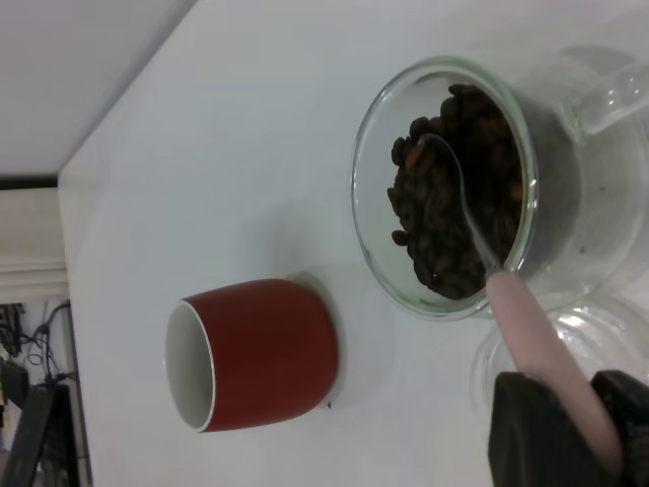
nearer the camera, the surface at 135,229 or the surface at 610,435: The surface at 610,435
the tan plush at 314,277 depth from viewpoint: Can't see any tan plush
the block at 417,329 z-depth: Not in frame
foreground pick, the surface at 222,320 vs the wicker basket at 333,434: Wicker basket not found
